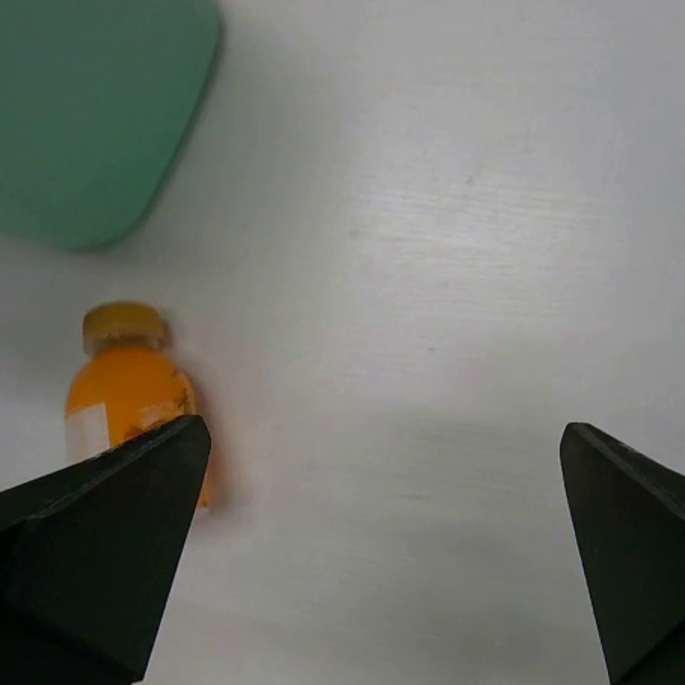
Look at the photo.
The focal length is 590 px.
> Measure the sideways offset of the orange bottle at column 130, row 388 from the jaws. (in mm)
Left: 131 millimetres.
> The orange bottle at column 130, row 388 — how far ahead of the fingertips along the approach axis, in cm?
9.4 centimetres.
